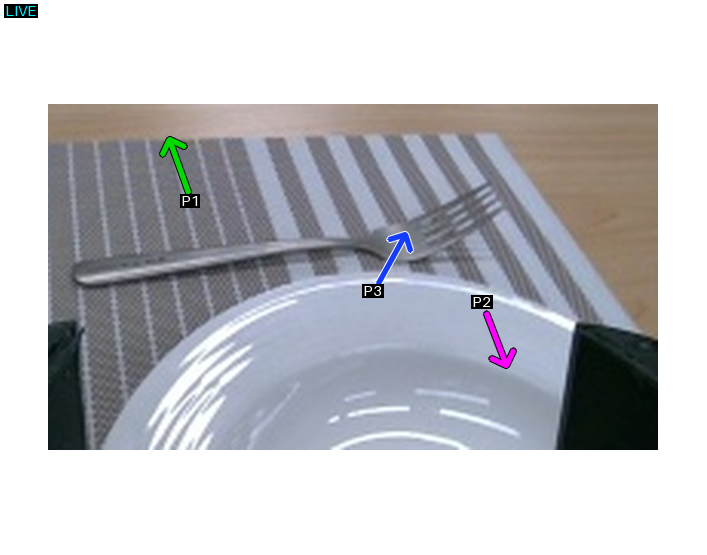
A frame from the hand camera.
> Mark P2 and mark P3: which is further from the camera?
mark P3
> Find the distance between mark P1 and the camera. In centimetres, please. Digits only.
34.0
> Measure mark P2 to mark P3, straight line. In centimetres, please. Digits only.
10.5
